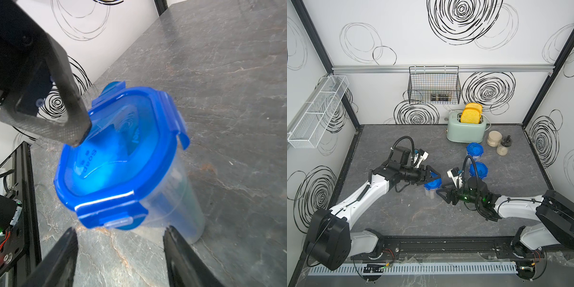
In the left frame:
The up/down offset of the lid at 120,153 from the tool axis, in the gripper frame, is 4.4 centimeters up.
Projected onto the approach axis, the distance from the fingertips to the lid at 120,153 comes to 1.3 centimeters.
